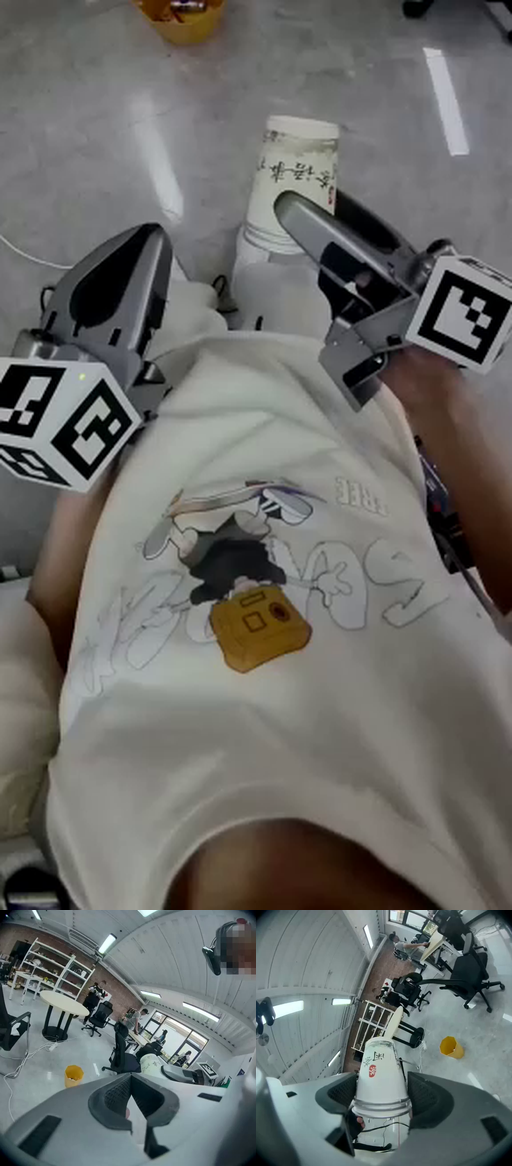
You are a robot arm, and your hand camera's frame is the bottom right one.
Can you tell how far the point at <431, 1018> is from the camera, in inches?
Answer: I'd estimate 61.3 in.
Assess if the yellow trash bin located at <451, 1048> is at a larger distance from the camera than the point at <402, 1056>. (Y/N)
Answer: N
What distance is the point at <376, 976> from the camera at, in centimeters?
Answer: Roughly 342.3 cm.
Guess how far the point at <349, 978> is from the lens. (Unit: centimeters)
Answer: Roughly 250.0 cm.
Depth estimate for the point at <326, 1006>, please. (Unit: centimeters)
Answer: It's roughly 208.5 cm from the lens.
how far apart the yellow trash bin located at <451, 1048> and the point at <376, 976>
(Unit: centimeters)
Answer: It's about 452.9 cm.
